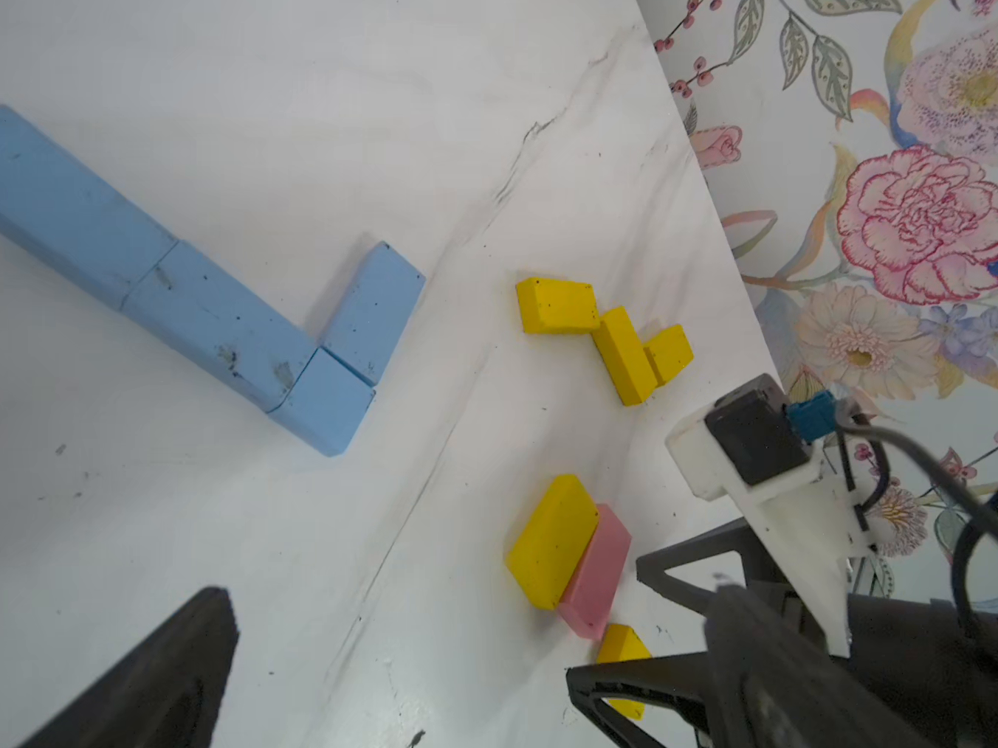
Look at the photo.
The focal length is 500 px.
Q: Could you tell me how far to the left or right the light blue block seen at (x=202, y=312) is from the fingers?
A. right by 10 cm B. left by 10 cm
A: B
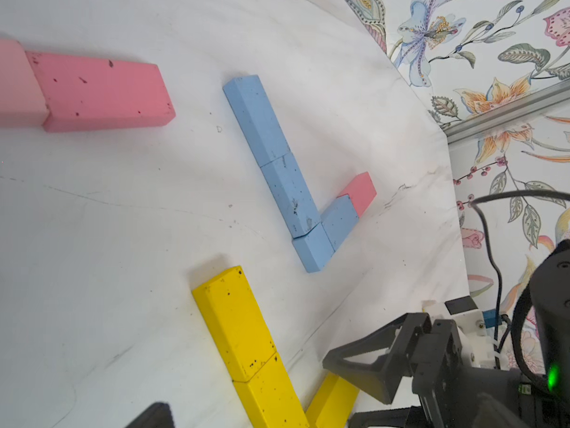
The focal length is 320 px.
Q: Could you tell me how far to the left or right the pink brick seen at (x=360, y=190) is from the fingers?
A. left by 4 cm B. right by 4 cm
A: B
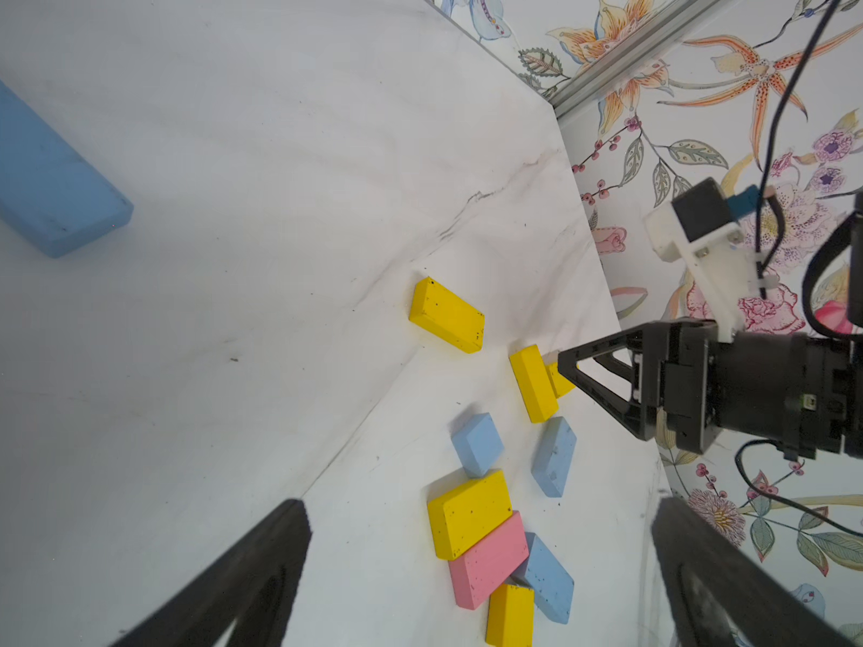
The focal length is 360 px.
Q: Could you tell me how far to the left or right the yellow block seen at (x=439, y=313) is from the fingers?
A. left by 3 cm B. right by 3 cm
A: A
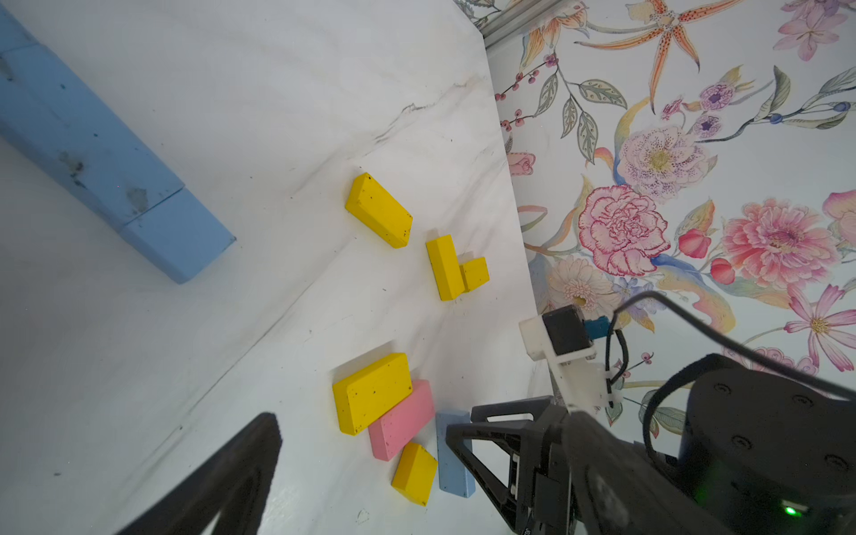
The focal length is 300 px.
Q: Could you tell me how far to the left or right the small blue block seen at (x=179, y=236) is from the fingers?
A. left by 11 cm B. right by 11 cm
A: A
